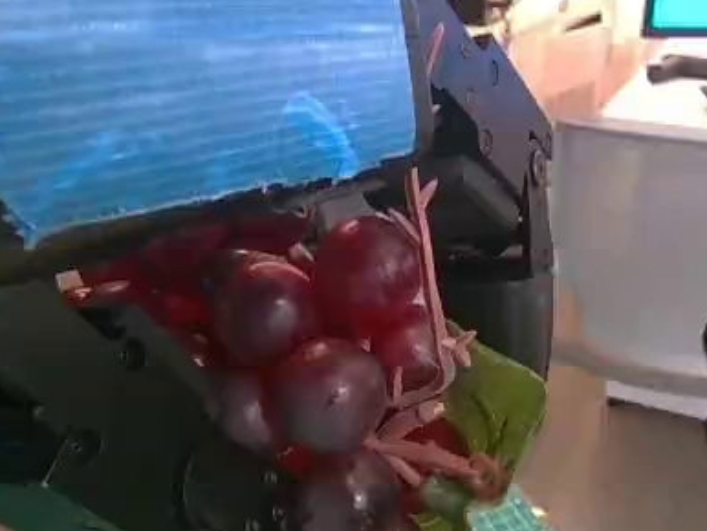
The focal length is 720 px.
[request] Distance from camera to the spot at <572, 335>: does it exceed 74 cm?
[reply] Yes
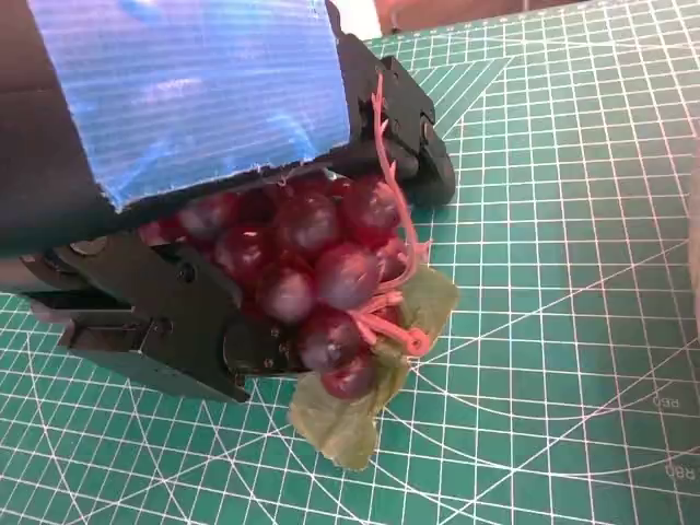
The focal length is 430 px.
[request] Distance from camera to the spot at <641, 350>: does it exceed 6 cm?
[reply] Yes
